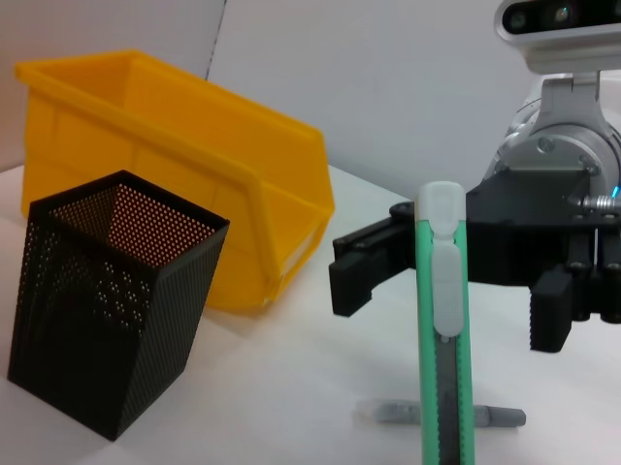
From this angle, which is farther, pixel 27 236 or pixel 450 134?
pixel 450 134

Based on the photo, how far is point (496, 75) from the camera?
736 millimetres

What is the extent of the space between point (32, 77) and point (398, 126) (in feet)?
1.66

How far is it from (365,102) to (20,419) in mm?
601

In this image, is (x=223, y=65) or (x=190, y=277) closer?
(x=190, y=277)

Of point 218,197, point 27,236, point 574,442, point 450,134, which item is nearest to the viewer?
point 27,236

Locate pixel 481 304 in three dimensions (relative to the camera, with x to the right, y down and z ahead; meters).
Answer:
(0.174, 0.068, 0.580)

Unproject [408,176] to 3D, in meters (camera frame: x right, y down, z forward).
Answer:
(0.143, -0.080, 0.813)

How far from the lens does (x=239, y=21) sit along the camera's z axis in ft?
2.60

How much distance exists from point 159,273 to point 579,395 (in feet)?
1.28

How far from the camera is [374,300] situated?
52.0 centimetres

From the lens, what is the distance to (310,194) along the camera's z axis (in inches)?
19.76

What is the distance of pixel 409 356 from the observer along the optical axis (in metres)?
0.46

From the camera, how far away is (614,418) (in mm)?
482

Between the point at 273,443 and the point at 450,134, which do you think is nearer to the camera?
the point at 273,443

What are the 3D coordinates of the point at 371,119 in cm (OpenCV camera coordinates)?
(9.1, -15.6, 79.6)

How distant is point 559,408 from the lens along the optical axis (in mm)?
468

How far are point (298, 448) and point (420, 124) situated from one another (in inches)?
21.12

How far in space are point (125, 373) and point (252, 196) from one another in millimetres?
135

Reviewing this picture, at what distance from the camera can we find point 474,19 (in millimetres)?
716

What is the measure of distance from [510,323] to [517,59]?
343mm

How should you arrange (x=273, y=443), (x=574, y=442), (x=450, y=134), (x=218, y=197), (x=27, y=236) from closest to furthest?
(x=27, y=236), (x=273, y=443), (x=218, y=197), (x=574, y=442), (x=450, y=134)

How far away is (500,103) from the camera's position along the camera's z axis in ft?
2.46
